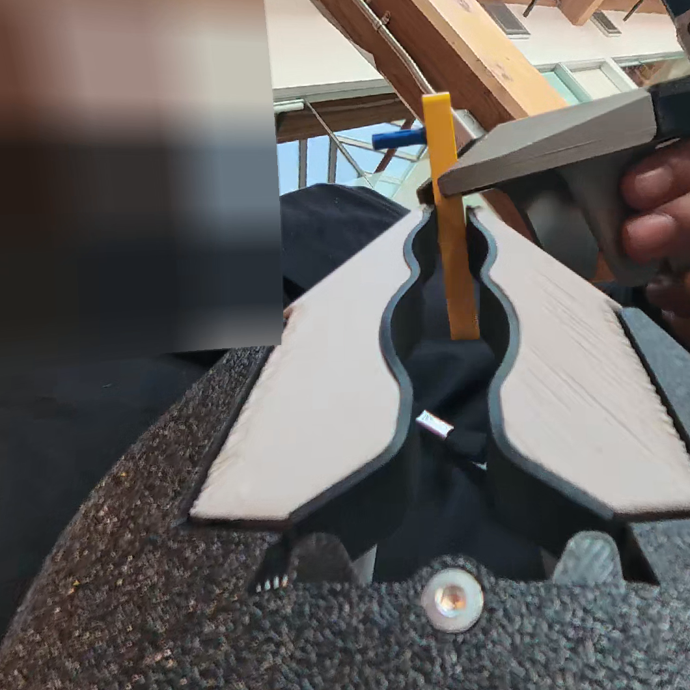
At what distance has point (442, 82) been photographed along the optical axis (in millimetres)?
877

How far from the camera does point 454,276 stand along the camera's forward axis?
14.1 cm

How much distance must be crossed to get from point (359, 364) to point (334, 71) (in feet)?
11.265

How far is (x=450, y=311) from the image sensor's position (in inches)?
5.63

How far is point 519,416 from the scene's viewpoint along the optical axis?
0.075 meters

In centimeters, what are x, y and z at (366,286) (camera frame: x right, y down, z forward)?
(0.5, -1.2, 10.4)

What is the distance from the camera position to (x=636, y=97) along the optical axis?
0.416 feet

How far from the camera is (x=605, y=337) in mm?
84

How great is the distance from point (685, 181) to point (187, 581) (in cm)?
16.6

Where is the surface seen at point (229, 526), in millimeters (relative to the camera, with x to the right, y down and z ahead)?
(-12, 20, 71)

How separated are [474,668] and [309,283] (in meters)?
0.282

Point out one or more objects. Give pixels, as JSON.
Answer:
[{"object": "blue pin", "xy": [396, 140]}]

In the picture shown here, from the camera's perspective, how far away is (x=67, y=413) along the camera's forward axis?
0.281 metres

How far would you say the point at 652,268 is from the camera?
149 mm
